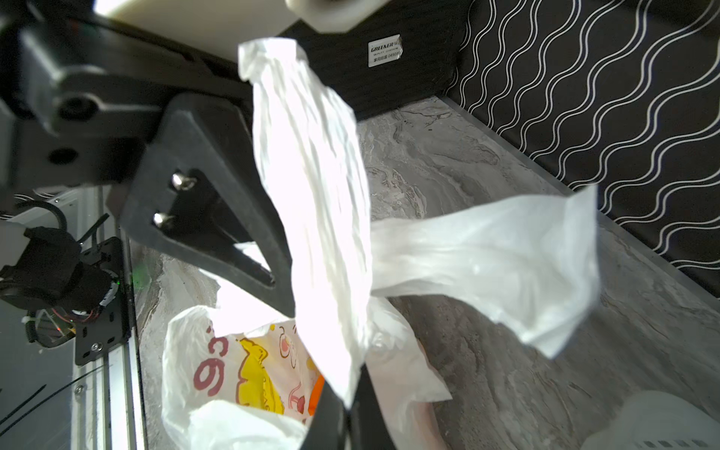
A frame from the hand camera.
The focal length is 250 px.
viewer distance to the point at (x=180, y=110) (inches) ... 3.2
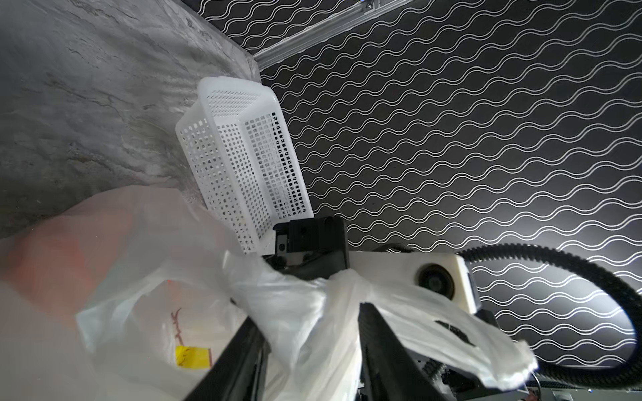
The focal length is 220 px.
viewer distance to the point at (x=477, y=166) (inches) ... 23.4
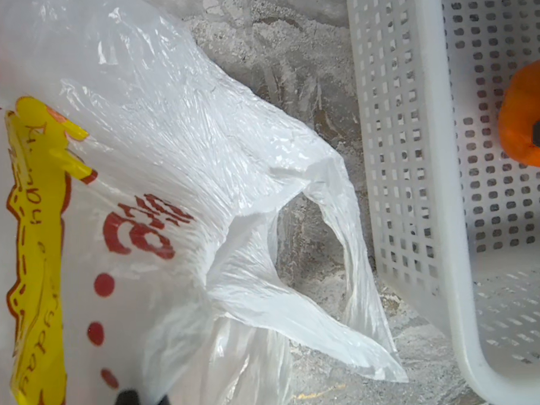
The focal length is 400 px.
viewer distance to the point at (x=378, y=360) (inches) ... 12.6
